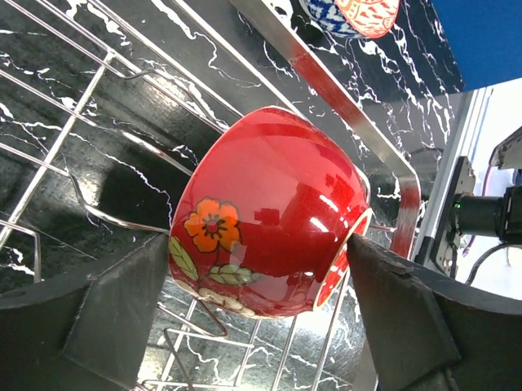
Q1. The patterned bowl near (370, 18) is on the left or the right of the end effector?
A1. Right.

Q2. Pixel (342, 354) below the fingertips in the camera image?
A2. Yes.

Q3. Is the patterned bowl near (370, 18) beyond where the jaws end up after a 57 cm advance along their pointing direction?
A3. No.

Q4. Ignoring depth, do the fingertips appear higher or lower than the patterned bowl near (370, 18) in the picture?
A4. Lower.

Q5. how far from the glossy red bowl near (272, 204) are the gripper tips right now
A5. ~1.5 in.

